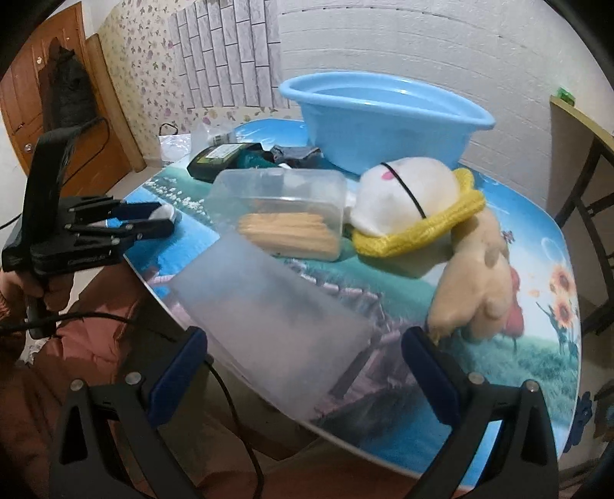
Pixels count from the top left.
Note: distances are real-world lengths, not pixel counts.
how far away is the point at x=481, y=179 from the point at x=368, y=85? approximately 22.5cm
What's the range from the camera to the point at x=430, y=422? approximately 9.6cm
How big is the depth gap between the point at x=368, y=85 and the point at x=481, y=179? approximately 4.8cm
